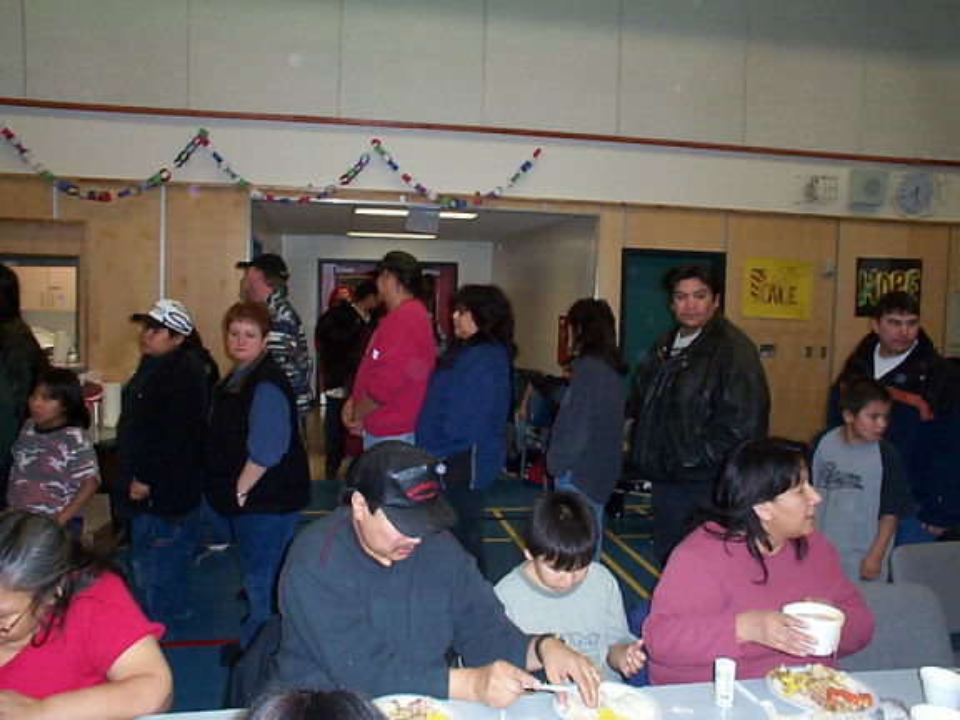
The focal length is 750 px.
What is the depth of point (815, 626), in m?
1.684
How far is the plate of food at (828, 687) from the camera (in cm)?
172.7
